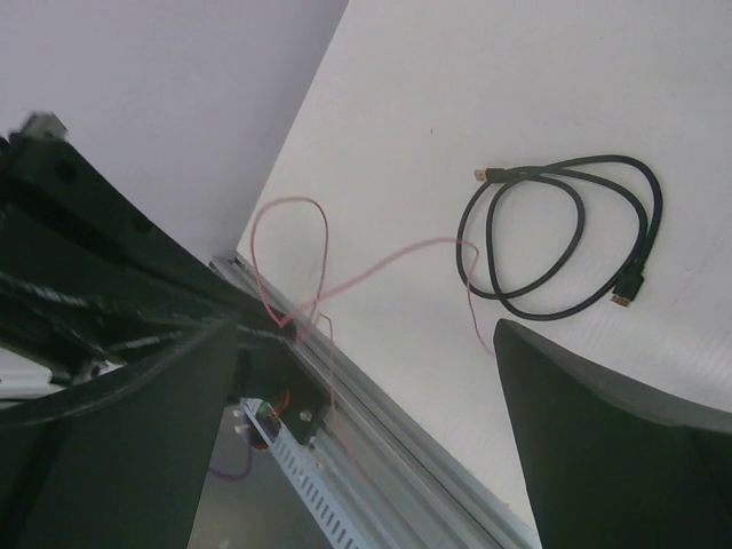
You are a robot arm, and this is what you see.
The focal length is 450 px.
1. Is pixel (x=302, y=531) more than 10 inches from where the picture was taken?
yes
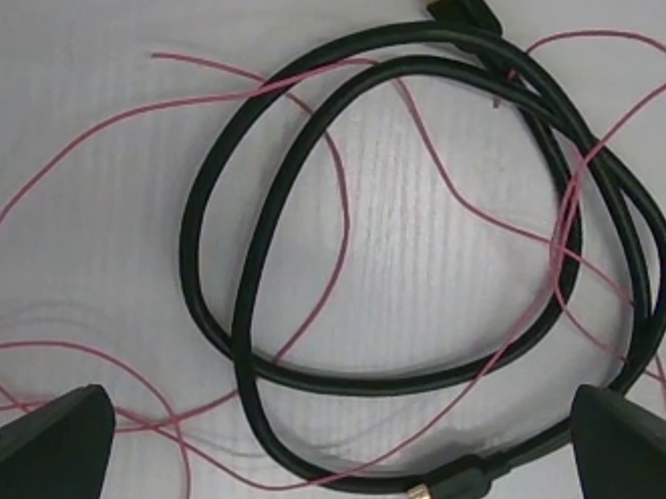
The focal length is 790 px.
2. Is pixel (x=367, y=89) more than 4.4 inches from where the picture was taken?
yes
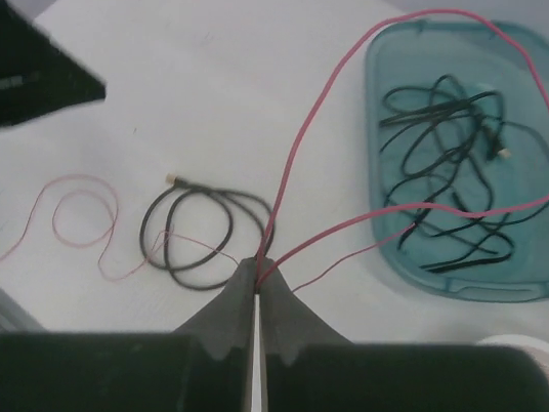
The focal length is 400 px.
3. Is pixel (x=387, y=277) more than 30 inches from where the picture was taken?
no
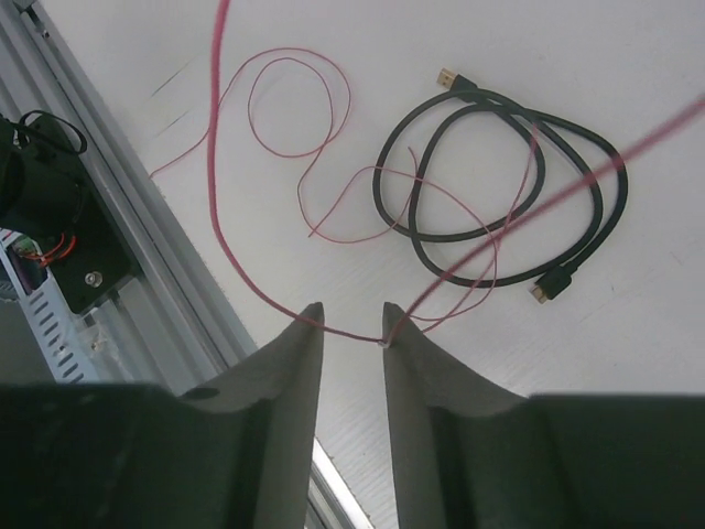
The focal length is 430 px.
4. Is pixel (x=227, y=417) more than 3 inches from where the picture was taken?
no
